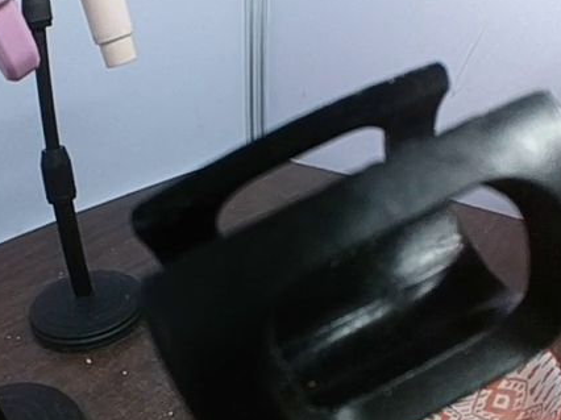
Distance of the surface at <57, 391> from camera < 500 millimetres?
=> yep
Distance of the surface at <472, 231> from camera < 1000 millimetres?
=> yep
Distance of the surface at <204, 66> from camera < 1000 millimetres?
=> yep
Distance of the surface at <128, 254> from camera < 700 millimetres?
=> yep
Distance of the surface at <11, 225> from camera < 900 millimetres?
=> yep
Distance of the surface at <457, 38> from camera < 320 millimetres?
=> nope
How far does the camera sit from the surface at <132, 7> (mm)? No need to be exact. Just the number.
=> 603
